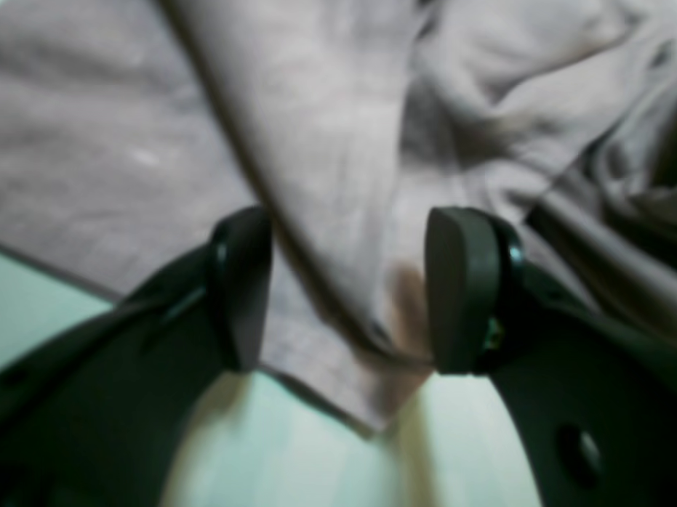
- What is the depth value of the shirt at (331,123)?
1) 7.1 centimeters 2) 28.1 centimeters 3) 14.1 centimeters
- 3
- What is the direct line distance between the shirt at (331,123) and the point at (58,242)?
1) 9.5 centimeters 2) 17.2 centimeters
- 1
- i need the depth for the point at (457,99)
1) 21.9 centimeters 2) 14.5 centimeters 3) 33.0 centimeters 4) 9.6 centimeters
- 2
- What's the distance to the point at (329,411) from the camera position?
1) 27.1 centimeters 2) 12.9 centimeters 3) 6.1 centimeters
- 2
- Taking 20 centimeters as the threshold, is the point at (173,33) beyond it from the camera?
1) No 2) Yes
- 1
